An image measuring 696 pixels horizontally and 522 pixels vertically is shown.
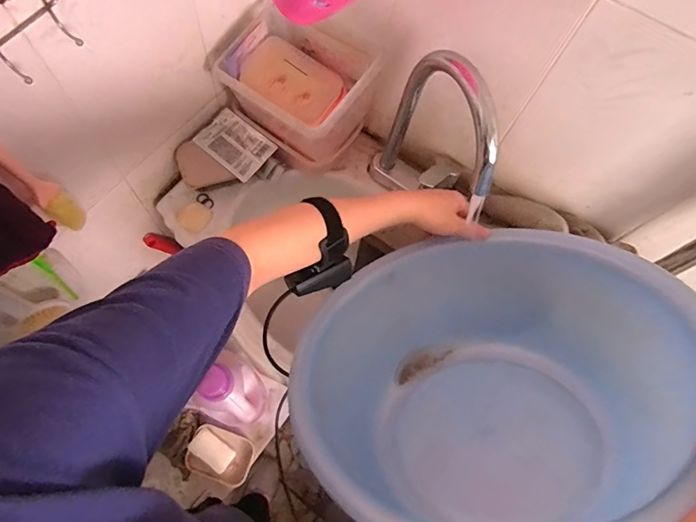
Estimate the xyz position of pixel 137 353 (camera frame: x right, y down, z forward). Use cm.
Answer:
(-12.1, 5.4, 24.5)

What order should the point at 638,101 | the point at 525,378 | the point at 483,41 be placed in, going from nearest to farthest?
the point at 638,101 < the point at 483,41 < the point at 525,378

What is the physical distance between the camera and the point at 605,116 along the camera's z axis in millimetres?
502

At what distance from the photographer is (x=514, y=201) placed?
2.048 ft

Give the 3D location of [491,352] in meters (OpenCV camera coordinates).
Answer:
(0.185, 0.119, 0.597)

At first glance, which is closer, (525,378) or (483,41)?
(483,41)

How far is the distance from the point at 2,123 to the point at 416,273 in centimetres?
49.6

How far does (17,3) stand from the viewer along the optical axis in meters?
0.36

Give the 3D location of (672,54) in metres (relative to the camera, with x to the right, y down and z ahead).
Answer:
(0.285, -0.182, 0.420)

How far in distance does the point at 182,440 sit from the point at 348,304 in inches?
22.34

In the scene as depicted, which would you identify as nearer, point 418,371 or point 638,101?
point 638,101

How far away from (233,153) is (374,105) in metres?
0.23

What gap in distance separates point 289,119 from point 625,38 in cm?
36.0

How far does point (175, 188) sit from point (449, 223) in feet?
1.42

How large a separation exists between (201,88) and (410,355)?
48.8 cm

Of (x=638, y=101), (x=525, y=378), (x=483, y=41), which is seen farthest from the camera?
(x=525, y=378)

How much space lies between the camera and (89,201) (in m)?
0.58

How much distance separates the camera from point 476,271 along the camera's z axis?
587 mm

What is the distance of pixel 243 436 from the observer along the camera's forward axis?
92.8cm

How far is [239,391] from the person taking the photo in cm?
75.2

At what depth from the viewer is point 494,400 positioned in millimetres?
579

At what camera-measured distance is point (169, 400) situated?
293 mm

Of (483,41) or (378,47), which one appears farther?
(378,47)
